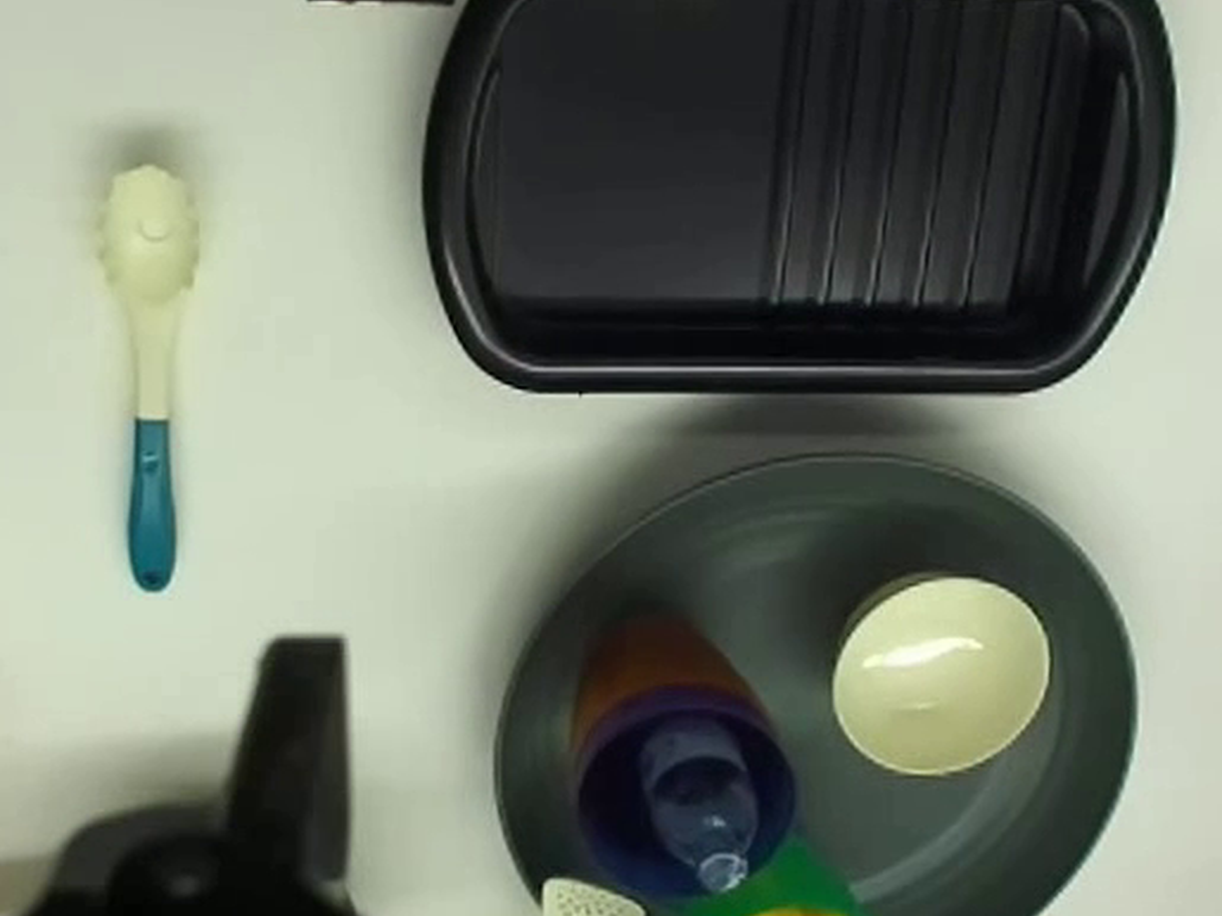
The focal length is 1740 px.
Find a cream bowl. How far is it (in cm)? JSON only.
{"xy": [938, 677], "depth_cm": 65.7}
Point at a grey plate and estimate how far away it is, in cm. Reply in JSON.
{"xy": [997, 848], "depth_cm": 71.6}
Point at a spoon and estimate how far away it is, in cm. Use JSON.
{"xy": [150, 328], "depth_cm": 61.6}
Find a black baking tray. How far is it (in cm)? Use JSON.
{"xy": [620, 145], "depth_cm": 60.7}
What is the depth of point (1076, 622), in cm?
66.4
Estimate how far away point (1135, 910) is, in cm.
76.1
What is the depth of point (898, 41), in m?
0.599
